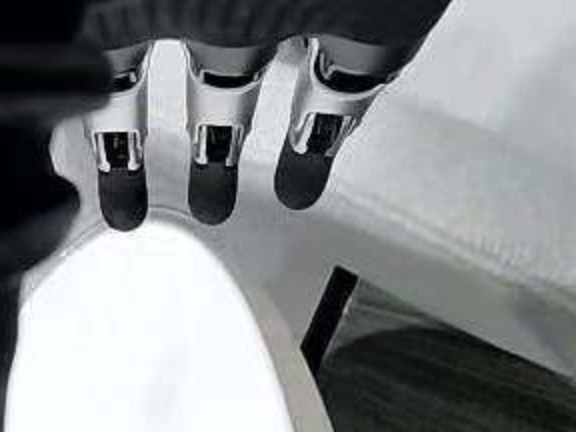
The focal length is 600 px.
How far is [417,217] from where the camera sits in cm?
32.6

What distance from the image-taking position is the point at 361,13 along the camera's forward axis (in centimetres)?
8.2

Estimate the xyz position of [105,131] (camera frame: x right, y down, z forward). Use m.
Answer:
(-0.045, -0.021, 0.143)

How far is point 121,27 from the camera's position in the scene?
0.070 metres

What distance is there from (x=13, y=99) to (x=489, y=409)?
2.668ft

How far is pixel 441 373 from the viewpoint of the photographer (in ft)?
2.775

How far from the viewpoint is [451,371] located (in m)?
0.838

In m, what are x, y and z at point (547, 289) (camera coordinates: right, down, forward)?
(0.124, 0.037, 0.324)

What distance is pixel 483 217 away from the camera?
328mm

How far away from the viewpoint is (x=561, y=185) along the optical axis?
0.351 metres

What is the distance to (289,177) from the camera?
0.575 feet

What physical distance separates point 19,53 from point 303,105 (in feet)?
0.324

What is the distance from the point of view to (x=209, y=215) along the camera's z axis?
0.623 feet

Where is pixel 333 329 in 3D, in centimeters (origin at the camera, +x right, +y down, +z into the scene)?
(7.0, 18.9, 101.8)
